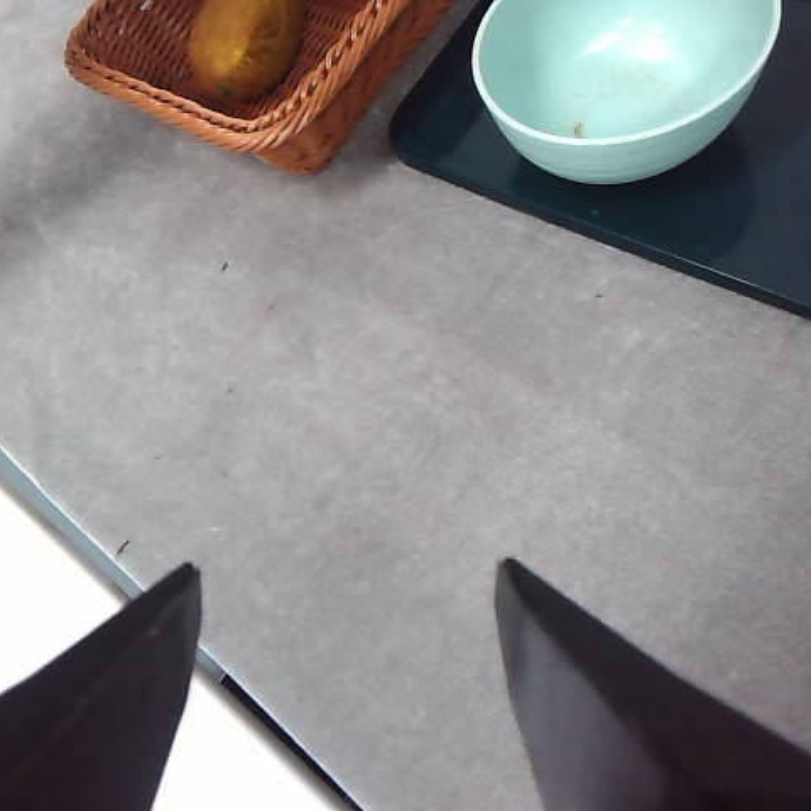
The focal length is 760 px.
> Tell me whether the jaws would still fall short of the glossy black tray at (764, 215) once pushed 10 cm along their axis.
Yes.
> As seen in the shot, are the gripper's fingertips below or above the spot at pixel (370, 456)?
Below.
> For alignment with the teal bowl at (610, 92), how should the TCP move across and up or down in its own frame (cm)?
12.8 to the right and 7.9 up
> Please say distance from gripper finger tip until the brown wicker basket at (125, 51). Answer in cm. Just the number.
44.4
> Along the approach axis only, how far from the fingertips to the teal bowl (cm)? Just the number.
29.3
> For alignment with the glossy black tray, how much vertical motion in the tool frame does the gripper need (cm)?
3.0 up
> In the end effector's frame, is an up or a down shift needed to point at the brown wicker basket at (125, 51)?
up
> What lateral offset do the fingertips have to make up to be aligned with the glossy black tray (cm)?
17.5 to the right
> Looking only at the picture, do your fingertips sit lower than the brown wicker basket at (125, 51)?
Yes.
